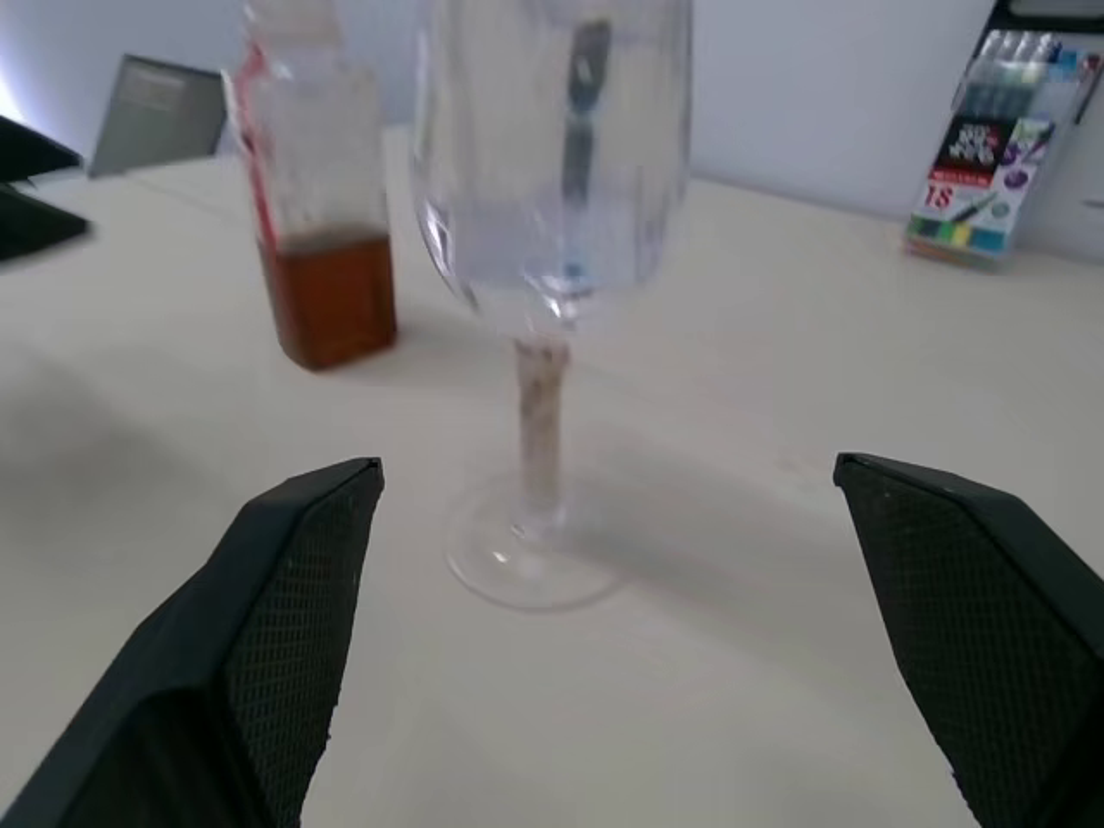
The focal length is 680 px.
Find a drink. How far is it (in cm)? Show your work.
Position in the image: (332, 285)
Opposite edges: (272, 310), (392, 286)
Size in pixels = sqrt((392 - 272)^2 + (310 - 286)^2) = 122 px
Real size: about 5.9 cm
Depth = focal length * real size / size in pixels = 680 * 5.9 / 122 = 32.9 cm
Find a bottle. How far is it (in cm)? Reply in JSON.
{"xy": [307, 121], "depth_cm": 27.3}
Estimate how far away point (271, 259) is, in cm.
30.7
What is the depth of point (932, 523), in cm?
7.9
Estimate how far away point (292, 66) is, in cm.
26.6
